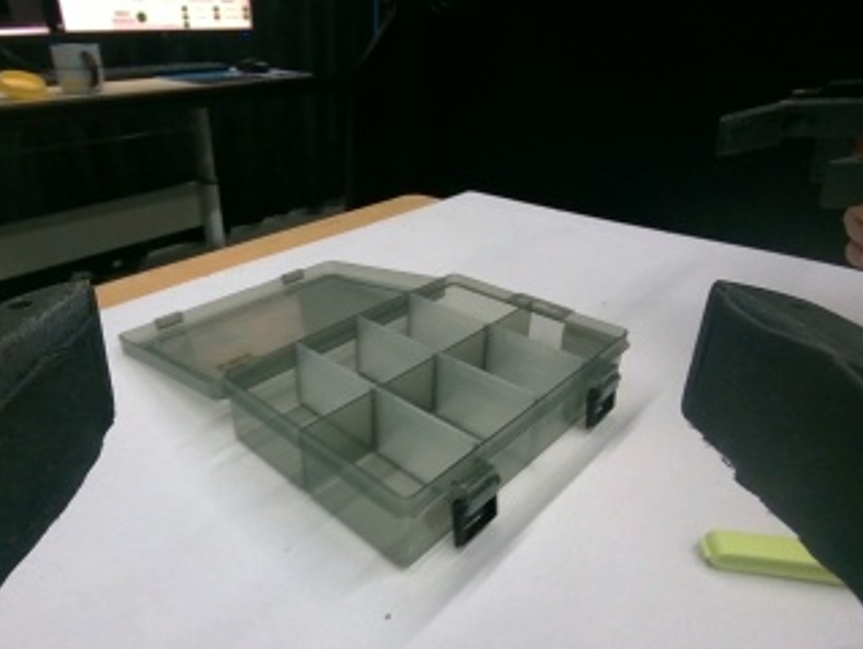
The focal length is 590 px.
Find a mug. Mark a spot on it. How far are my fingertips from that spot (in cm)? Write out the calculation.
Where the fingertips would meet: pixel (408, 334), depth: about 11.2 cm
Mug: pixel (74, 66), depth: about 126.9 cm
Forward = object depth - fingertip depth = 126.9 - 11.2 = 115.7 cm
Right of the fingertips: about -62.0 cm
Down from the fingertips: about -56.0 cm
Total distance = sqrt(forward^2 + right^2 + down^2) = sqrt(115.7^2 + (-62.0)^2 + (-56.0)^2) = 142.7 cm
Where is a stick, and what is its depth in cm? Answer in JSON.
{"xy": [761, 555], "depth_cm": 23.5}
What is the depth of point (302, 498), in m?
0.284
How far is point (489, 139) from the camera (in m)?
1.308
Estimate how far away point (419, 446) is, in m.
0.283
